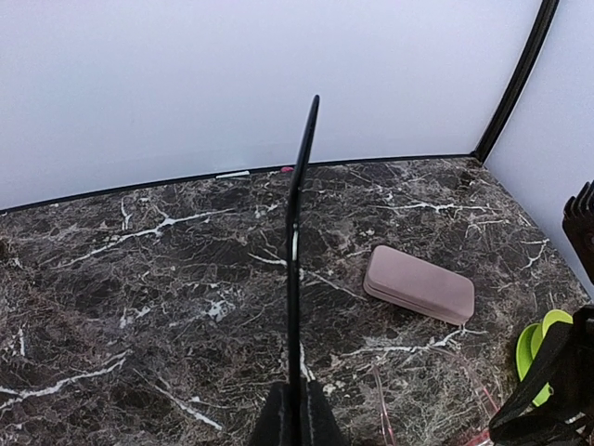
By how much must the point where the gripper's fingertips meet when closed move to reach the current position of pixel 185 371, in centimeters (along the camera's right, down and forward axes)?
(-11.6, 10.6, 21.8)

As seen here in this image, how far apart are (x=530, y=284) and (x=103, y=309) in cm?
67.9

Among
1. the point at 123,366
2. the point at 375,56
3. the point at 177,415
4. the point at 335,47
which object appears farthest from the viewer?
the point at 375,56

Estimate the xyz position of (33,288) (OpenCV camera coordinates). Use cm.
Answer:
(-35.0, 8.8, 33.3)

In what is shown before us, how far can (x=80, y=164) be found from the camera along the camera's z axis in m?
0.443

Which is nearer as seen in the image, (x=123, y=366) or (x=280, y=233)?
(x=123, y=366)

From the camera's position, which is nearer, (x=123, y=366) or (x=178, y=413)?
(x=178, y=413)

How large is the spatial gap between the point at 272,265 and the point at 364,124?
0.345m

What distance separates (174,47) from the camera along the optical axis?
37.5cm

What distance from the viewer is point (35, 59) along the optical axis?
0.297 meters

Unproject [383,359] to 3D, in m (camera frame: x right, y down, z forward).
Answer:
(0.114, 0.162, 0.349)

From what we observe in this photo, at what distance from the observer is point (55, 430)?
0.227m

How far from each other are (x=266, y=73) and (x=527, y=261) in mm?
585

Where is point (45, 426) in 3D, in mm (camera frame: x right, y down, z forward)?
(-266, 221, 226)

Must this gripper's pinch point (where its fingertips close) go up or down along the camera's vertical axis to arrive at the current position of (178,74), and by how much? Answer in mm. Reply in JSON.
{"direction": "up", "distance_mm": 268}

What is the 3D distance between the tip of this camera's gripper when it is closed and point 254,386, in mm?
253

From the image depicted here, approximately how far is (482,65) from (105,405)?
0.884m

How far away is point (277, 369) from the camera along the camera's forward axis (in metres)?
0.329

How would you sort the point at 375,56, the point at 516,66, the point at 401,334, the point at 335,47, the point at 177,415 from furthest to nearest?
the point at 516,66 > the point at 375,56 > the point at 335,47 > the point at 401,334 > the point at 177,415

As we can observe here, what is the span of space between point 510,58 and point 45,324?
3.346 feet

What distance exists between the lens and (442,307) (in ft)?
1.243

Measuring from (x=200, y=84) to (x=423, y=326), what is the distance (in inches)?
18.31

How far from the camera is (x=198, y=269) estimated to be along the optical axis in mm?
403

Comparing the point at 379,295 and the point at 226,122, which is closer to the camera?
the point at 379,295

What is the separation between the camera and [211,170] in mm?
554

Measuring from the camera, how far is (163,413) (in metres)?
0.273

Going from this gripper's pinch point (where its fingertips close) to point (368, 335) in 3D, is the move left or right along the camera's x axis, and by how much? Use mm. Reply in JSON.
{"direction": "right", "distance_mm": 95}
